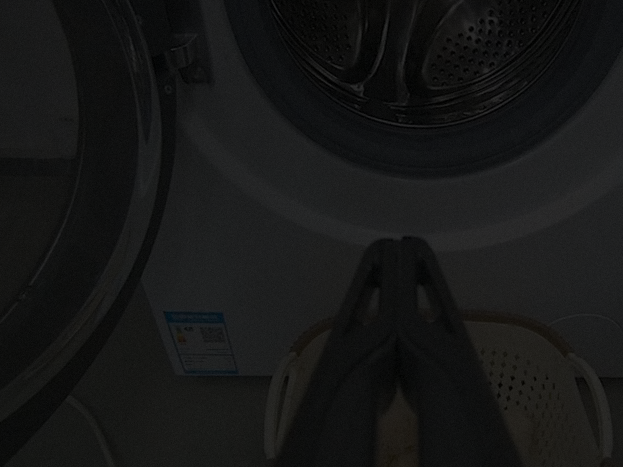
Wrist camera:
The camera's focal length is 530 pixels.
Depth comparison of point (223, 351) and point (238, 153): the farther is point (223, 351).
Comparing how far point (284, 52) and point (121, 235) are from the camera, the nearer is point (121, 235).
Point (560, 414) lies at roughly 0.52 metres from the camera.
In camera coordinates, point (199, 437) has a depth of 0.67 metres.
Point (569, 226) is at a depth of 0.50 metres.
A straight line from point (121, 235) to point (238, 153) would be 0.21 metres long.
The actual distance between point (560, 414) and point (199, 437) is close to 0.42 metres.
